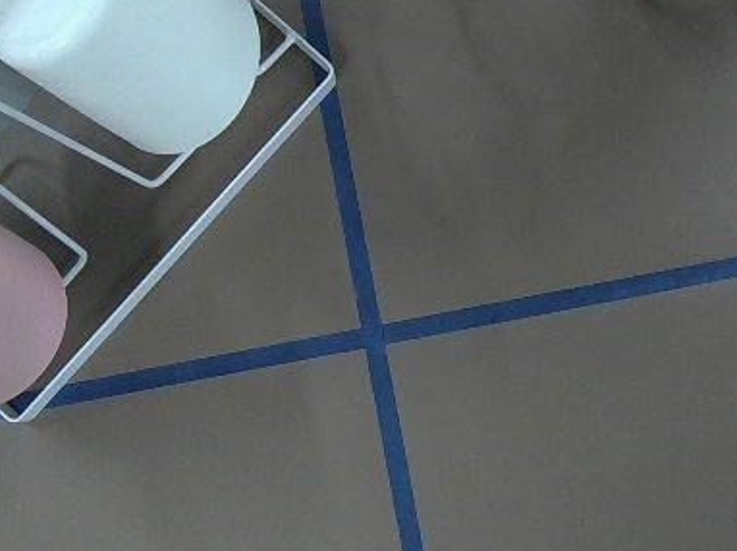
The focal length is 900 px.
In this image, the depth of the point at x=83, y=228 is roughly 44.1 centimeters.
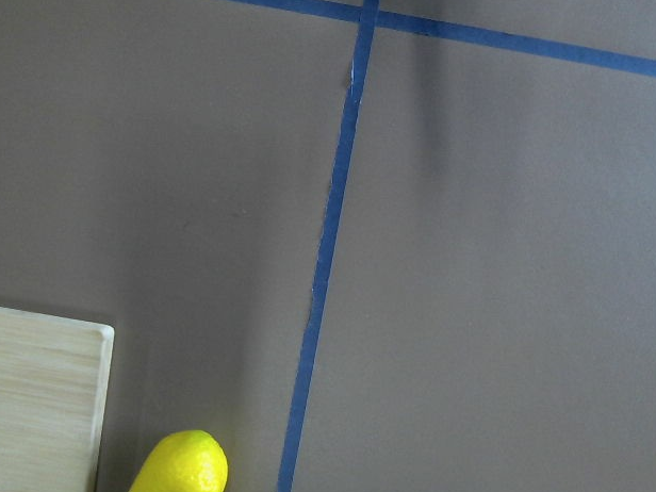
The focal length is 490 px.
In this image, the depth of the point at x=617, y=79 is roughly 31.8 centimeters.
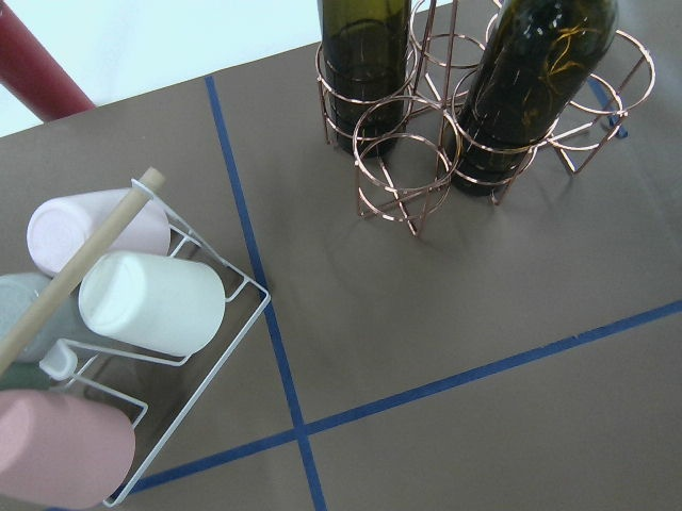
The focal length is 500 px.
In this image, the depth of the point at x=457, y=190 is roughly 50.5 centimeters.
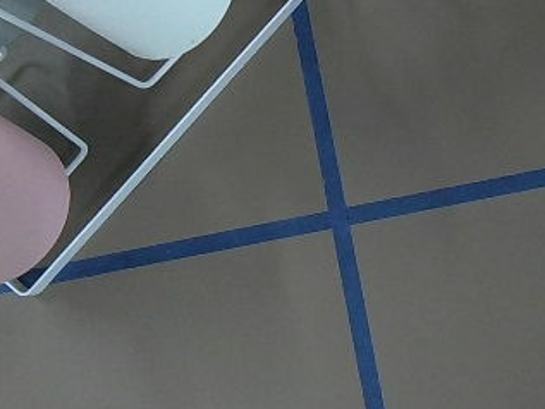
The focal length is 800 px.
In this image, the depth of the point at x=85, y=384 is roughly 44.4 centimeters.
